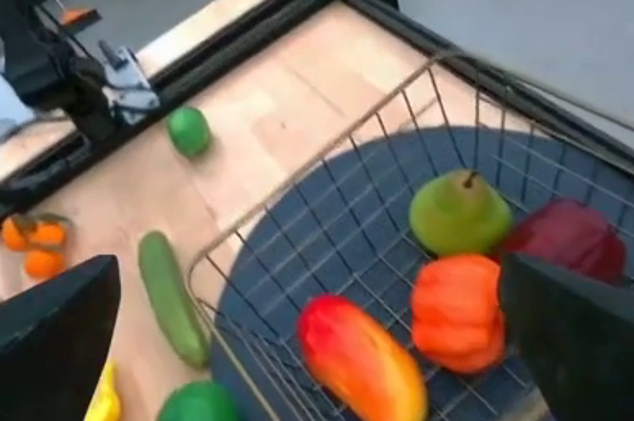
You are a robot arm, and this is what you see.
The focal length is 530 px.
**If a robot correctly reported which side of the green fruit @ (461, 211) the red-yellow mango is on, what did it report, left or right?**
left

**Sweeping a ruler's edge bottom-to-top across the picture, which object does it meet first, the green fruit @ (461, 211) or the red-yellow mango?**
the red-yellow mango

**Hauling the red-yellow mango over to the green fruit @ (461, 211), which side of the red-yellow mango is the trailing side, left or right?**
left

